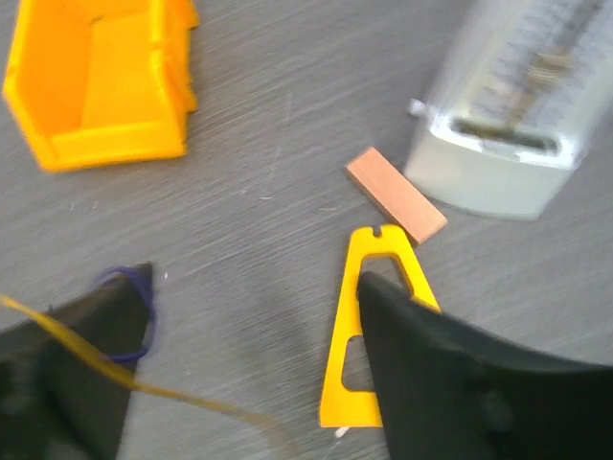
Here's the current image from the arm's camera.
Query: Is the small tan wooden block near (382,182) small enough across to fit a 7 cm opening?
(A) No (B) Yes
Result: B
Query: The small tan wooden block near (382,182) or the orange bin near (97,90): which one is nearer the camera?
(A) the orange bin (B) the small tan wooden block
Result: B
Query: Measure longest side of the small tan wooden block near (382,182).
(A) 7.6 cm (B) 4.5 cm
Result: A
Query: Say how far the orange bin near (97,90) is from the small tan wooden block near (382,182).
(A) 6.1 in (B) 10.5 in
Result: B
